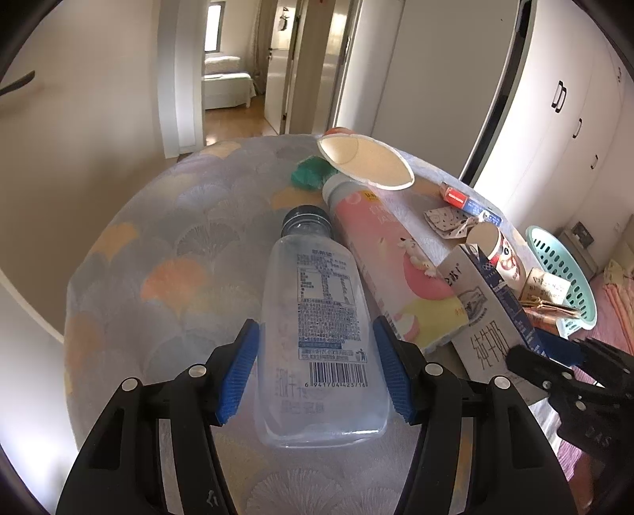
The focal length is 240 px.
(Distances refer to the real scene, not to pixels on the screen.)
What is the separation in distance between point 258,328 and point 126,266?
5.54 inches

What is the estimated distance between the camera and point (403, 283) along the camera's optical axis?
0.447 ft

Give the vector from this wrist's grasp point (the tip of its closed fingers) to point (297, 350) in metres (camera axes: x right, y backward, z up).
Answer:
(-0.008, 0.041, 0.001)

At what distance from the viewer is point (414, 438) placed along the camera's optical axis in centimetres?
11.3

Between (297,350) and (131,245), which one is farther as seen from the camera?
(131,245)

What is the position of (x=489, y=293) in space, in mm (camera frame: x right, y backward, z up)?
(114, -133, -21)

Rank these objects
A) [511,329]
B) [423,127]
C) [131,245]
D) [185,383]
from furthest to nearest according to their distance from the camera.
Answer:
[423,127], [131,245], [511,329], [185,383]

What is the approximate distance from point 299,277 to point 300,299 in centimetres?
1.2

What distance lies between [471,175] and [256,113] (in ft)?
10.043

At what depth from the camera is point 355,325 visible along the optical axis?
0.103 metres

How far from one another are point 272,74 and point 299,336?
297.9cm

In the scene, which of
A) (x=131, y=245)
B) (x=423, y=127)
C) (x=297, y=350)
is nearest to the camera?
(x=297, y=350)

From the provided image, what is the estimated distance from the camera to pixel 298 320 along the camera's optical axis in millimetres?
97

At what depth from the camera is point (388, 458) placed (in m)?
0.103

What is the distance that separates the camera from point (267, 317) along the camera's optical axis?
9.9cm

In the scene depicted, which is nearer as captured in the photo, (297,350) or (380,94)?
(297,350)

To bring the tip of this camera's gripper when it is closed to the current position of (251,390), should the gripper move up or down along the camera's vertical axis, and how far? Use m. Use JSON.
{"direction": "down", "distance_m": 0.035}

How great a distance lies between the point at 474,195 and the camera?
0.334 metres

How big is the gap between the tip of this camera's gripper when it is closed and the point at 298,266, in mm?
36

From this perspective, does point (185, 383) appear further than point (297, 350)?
No

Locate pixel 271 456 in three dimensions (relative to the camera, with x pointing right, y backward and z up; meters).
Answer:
(-0.025, -0.097, -0.103)

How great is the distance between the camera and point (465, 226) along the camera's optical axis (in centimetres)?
24.3

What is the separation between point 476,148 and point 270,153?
1.884 feet

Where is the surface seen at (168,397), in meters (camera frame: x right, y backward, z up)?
(-0.050, -0.061, -0.045)

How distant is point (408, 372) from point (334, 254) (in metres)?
0.074

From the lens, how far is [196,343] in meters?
0.128

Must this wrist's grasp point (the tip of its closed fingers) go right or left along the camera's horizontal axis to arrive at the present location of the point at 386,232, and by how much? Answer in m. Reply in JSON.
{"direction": "right", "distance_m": 0.046}
